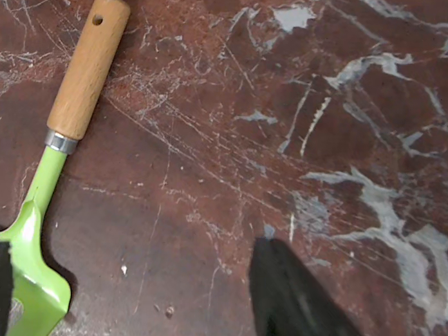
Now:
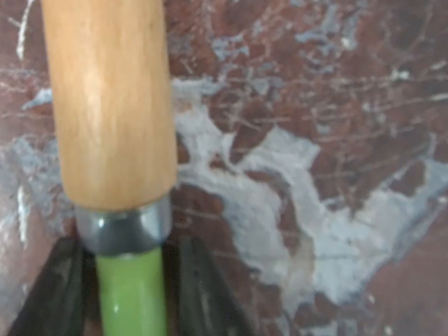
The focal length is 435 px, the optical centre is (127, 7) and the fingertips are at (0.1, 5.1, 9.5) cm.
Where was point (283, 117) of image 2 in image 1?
[433, 220]
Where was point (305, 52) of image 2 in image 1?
[447, 191]
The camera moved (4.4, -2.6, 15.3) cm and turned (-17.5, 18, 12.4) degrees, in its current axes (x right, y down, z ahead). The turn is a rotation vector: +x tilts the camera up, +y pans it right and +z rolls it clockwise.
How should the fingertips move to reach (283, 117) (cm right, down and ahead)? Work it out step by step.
Match in image 1: (433, 220)
Lens distortion: small, but non-square pixels can throw off triangulation
Depth ≈ 9.7 cm
Right of the camera ≈ 3.5 cm
Down from the camera ≈ 2.3 cm
From the fingertips = (right, down, depth) - fingertips = (3.5, 2.3, 9.7) - (0.1, 5.1, 9.5) = (3.4, -2.8, 0.2) cm
Would closing now pinch that exact spot? no
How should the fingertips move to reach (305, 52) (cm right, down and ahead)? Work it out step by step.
Match in image 1: (447, 191)
Lens distortion: small, but non-square pixels can throw off triangulation
Depth ≈ 9.7 cm
Right of the camera = (x - centre x) * depth / focal length = (305 - 127) * 9.7 / 435 = 4.0 cm
Down from the camera = (y - centre y) * depth / focal length = (52 - 7) * 9.7 / 435 = 1.0 cm
From the fingertips = (right, down, depth) - fingertips = (4.0, 1.0, 9.7) - (0.1, 5.1, 9.5) = (3.9, -4.1, 0.2) cm
Would closing now pinch that exact spot? no
